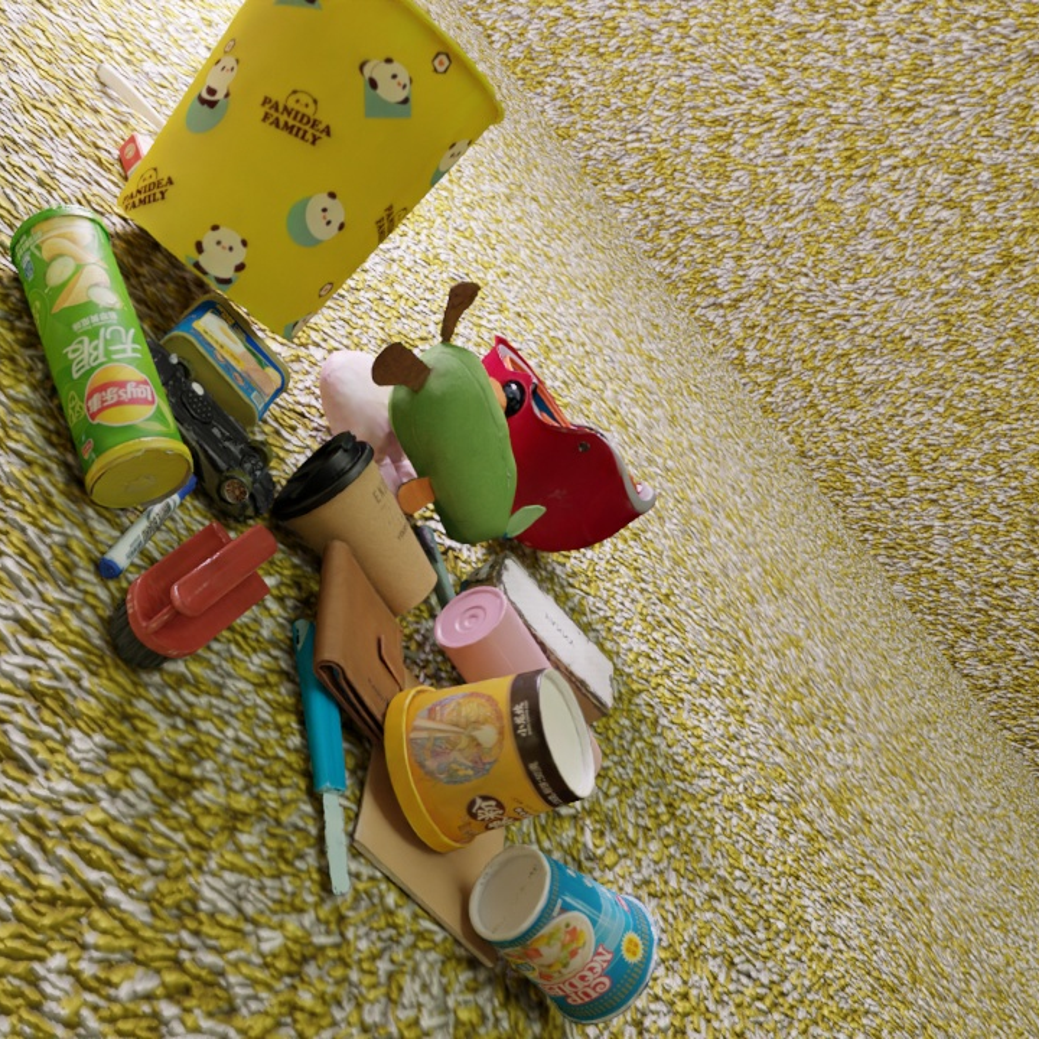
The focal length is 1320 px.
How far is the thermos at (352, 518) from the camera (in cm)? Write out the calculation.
Edge pixels: (294, 471), (436, 581)
Actual size parallel to the image plane ≈ 14.2 cm
Size in the image = √((436 - 294)² + (581 - 471)²) = 180 px
Depth = focal length · actual size / size in the image = 1320 · 14.2 / 180 = 104.1 cm
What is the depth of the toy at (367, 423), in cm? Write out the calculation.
Edge pixels: (349, 350), (391, 491)
Actual size parallel to the image plane ≈ 13.4 cm
Size in the image = √((391 - 349)² + (491 - 350)²) = 147 px
Depth = focal length · actual size / size in the image = 1320 · 13.4 / 147 = 120.3 cm
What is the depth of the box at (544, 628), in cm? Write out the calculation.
Edge pixels: (477, 569), (611, 707)
Actual size parallel to the image plane ≈ 17.8 cm
Size in the image = √((611 - 477)² + (707 - 569)²) = 192 px
Depth = focal length · actual size / size in the image = 1320 · 17.8 / 192 = 122.4 cm
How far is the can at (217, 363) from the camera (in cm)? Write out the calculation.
Edge pixels: (185, 314), (273, 402)
Actual size parallel to the image plane ≈ 9.8 cm
Size in the image = √((273 - 185)² + (402 - 314)²) = 124 px
Depth = focal length · actual size / size in the image = 1320 · 9.8 / 124 = 104.3 cm
